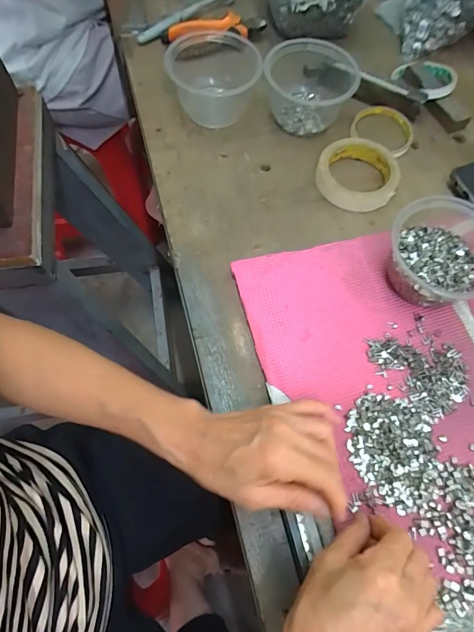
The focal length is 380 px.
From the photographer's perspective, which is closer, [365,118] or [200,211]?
[200,211]

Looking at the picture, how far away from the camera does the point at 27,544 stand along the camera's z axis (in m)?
0.298

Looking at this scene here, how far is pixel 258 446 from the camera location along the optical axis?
0.866 ft

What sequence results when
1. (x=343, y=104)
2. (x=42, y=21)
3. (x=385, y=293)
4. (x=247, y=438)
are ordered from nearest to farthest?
(x=247, y=438) < (x=385, y=293) < (x=343, y=104) < (x=42, y=21)

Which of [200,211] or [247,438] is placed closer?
[247,438]

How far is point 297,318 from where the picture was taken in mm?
394

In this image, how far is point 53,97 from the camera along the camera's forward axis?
0.781 meters

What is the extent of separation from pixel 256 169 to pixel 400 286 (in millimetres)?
233

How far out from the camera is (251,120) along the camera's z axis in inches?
20.79

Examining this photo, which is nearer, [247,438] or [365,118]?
[247,438]

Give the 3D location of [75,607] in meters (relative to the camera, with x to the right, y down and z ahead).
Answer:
(-0.149, 0.270, 0.331)

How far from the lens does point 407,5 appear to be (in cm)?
59.7

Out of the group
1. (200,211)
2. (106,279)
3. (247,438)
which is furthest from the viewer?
(106,279)

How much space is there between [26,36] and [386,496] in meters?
0.911

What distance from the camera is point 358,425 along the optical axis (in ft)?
1.130

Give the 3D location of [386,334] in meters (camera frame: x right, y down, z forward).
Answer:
(0.155, 0.020, 0.388)

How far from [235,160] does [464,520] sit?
464mm

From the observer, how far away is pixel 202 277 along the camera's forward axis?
1.389ft

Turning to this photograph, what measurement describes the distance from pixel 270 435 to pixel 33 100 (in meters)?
0.596

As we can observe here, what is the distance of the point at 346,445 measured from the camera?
1.111ft

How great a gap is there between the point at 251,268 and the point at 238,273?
0.016 m

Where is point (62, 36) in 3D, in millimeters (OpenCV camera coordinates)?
(-314, -503, 732)

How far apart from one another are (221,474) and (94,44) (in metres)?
0.844
